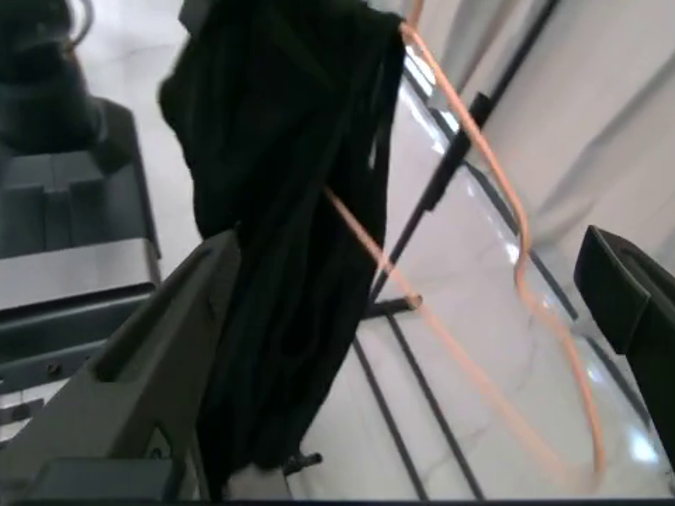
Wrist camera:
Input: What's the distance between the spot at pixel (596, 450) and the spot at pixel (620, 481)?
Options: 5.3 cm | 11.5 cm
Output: 11.5 cm
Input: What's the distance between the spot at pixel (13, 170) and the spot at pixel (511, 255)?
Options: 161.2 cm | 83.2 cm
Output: 161.2 cm
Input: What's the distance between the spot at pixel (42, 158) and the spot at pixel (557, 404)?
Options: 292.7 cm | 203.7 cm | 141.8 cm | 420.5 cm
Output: 141.8 cm
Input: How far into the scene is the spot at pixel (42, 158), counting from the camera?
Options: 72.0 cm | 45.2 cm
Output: 45.2 cm
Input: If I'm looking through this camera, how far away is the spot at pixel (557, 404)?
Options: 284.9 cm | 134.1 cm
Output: 134.1 cm
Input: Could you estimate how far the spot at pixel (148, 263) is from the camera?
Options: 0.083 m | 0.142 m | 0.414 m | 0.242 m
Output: 0.414 m
